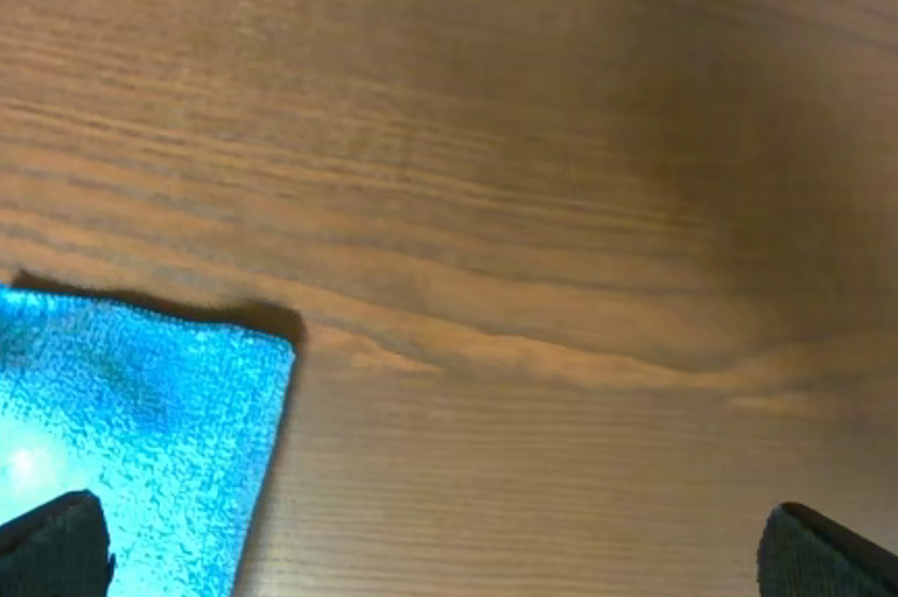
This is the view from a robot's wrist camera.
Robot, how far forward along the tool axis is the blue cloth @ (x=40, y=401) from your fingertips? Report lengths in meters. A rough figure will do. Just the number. 0.13
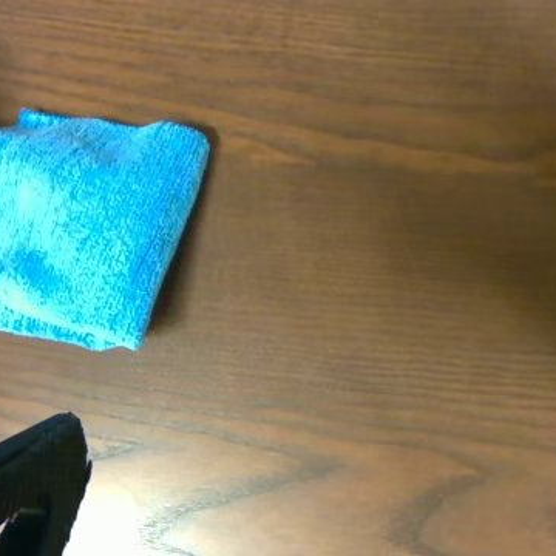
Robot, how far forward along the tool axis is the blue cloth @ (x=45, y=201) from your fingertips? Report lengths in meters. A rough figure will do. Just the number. 0.19
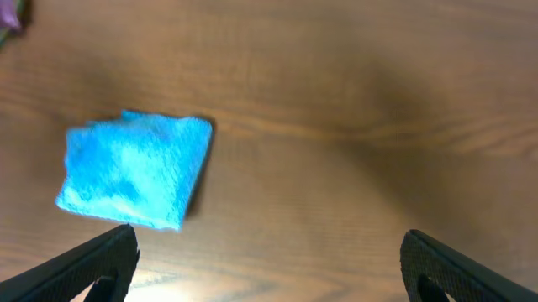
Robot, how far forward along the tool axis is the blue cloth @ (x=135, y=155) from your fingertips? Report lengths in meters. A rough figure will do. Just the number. 0.20
